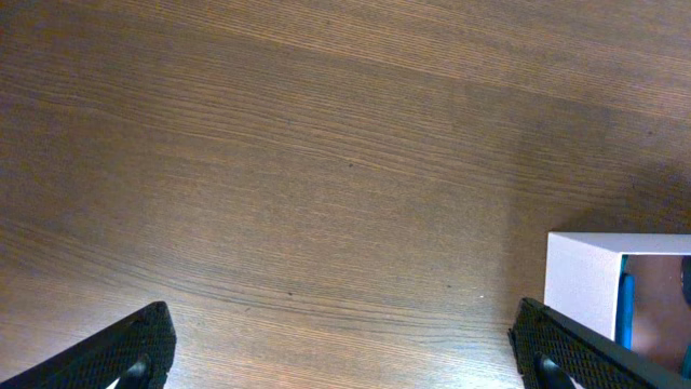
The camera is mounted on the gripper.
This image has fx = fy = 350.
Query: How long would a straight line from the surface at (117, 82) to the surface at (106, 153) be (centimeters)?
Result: roughly 7.2 cm
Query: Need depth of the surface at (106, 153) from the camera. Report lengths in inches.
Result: It's 13.8 in away.
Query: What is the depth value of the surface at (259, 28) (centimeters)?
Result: It's roughly 34.5 cm from the lens.
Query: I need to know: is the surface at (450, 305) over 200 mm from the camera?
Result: yep
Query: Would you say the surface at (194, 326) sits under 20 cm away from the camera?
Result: nope
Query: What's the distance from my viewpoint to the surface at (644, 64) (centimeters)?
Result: Roughly 35.1 cm.
